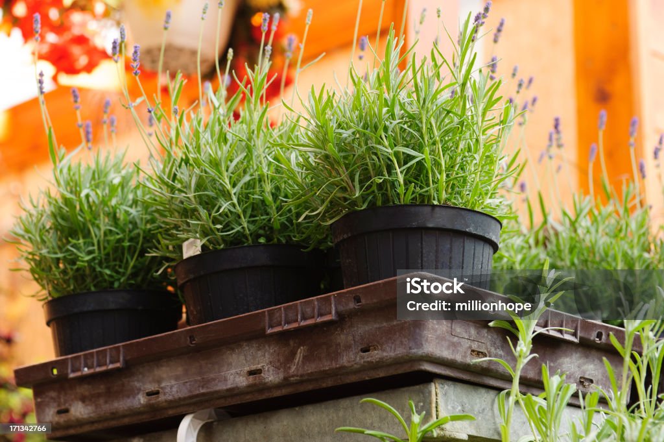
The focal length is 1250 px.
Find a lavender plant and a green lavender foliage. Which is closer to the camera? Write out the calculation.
Lavender plant: at (87, 221), depth ≈ 150.6 cm
Green lavender foliage: at (408, 135), depth ≈ 124.4 cm
Depths: 124.4 < 150.6
Closer to the camera: green lavender foliage
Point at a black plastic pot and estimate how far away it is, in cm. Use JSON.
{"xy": [414, 241], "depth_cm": 121.4}
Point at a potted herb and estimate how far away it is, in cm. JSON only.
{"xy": [231, 204], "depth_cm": 136.2}
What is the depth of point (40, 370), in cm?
144.9
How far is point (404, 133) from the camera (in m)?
1.243
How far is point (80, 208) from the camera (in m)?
1.510
